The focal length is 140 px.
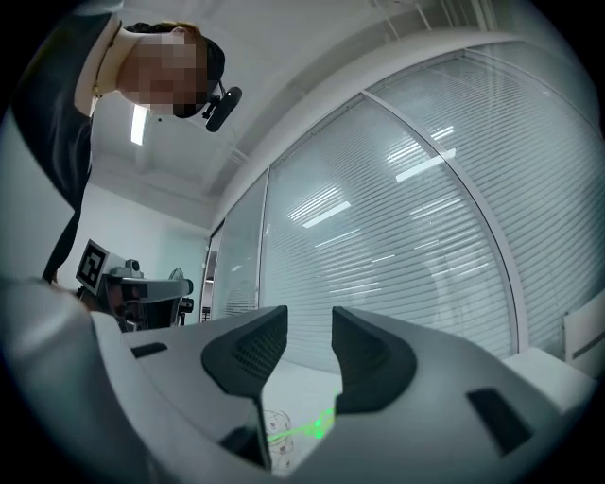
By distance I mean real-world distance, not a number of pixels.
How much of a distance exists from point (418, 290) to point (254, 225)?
1.13 meters

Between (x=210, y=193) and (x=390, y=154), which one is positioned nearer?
(x=390, y=154)

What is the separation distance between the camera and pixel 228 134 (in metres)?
1.74

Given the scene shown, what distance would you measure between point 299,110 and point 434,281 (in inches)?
81.08

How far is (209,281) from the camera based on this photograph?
6.848 feet

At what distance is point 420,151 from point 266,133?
7.478ft

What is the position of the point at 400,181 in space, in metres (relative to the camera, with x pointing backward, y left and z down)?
(-0.468, -0.368, -0.220)

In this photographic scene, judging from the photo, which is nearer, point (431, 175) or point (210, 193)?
point (431, 175)

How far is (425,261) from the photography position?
0.35 m

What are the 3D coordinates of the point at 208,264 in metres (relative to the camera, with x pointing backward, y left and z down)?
(-2.185, 1.673, 0.441)

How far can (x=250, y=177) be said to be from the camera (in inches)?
63.41

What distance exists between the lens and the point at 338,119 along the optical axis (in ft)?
2.84

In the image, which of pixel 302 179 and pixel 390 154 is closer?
pixel 390 154

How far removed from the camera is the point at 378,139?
0.58m

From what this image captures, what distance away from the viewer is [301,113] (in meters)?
1.30

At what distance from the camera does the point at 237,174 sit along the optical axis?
2.31 meters

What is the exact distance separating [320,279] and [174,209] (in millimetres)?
3041

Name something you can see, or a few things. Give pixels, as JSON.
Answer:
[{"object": "cup", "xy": [275, 438]}, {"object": "stick", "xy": [304, 430]}]
